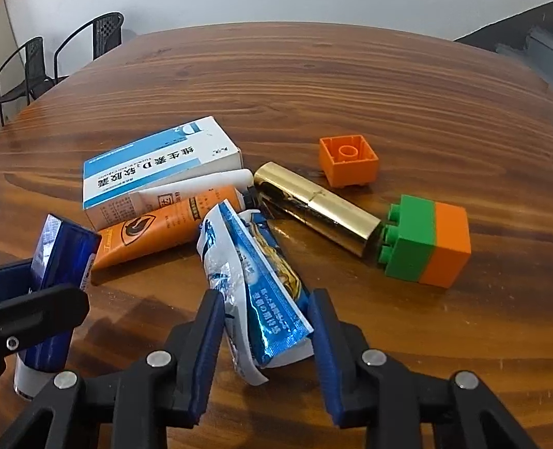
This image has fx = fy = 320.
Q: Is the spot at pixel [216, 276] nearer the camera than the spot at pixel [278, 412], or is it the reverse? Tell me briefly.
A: The spot at pixel [278, 412] is nearer.
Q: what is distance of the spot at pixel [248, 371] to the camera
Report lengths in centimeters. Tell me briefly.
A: About 10.8 centimeters from the camera.
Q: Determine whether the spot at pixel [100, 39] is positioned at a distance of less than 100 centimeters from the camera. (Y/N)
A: N
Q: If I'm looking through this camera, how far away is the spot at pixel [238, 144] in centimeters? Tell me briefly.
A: The spot at pixel [238, 144] sits about 24.7 centimeters away.
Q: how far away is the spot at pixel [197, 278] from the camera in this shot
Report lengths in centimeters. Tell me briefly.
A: It's about 16.1 centimeters away.
